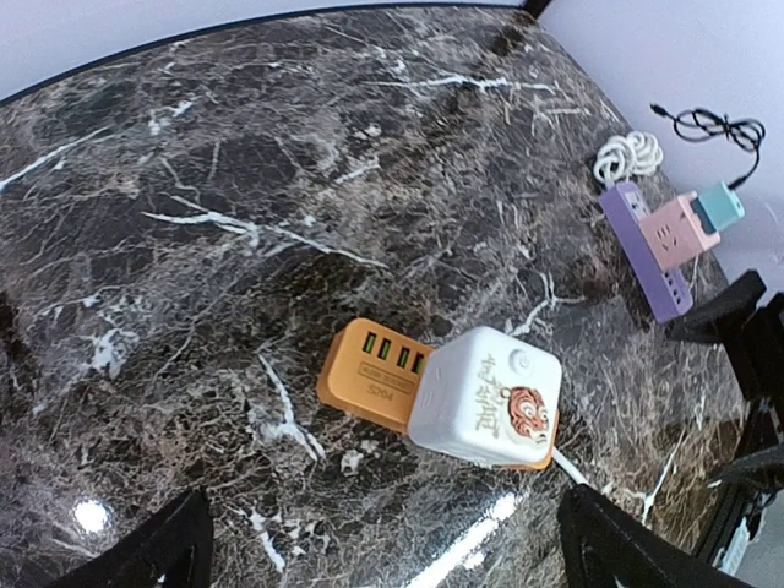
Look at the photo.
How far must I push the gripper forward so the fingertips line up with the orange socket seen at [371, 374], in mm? 129 mm
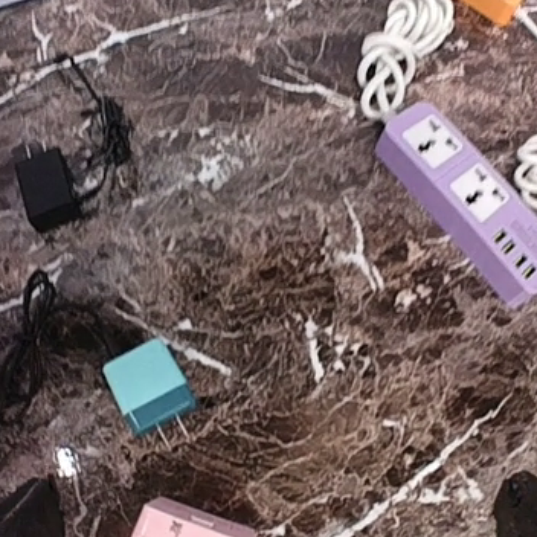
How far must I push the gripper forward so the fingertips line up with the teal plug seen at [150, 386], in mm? 158 mm
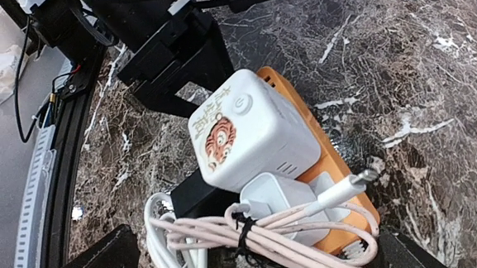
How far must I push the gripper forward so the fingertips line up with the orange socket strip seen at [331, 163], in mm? 75 mm
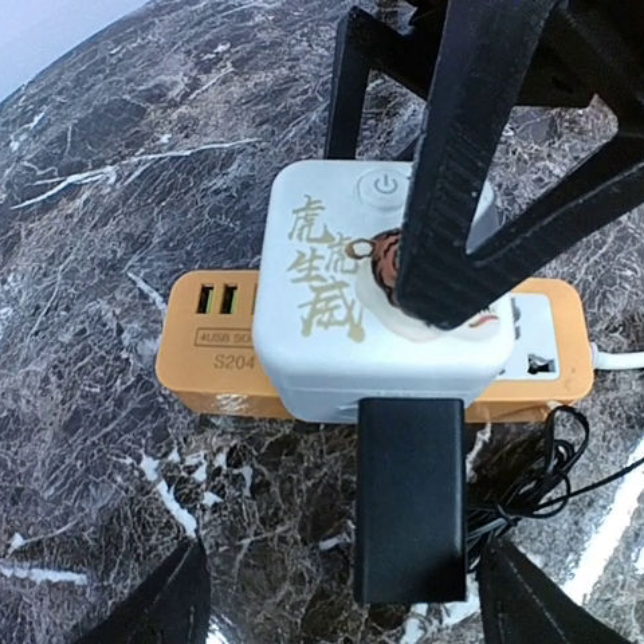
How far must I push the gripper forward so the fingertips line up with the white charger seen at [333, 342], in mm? 20 mm
